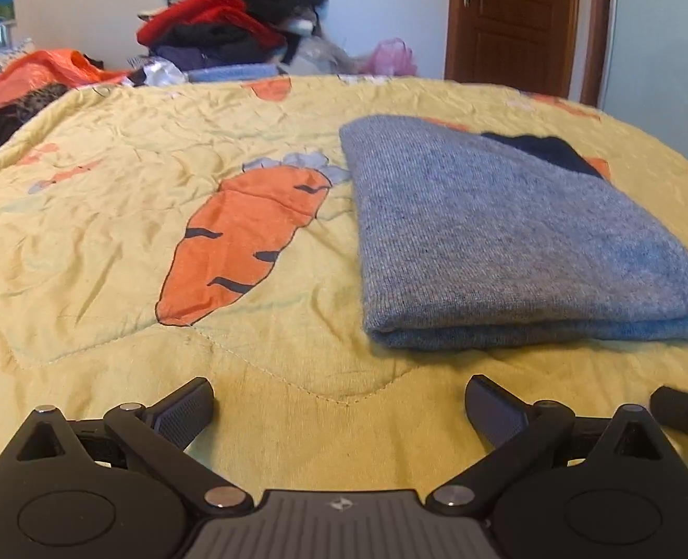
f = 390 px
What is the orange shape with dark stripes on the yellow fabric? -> a printed carrot
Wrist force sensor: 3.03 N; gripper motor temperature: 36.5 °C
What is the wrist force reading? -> 3.03 N
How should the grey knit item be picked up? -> grip gently, supporting the folded layers
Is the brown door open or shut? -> The brown door appears to be shut.
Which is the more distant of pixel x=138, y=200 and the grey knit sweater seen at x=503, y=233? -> Pixel x=138, y=200.
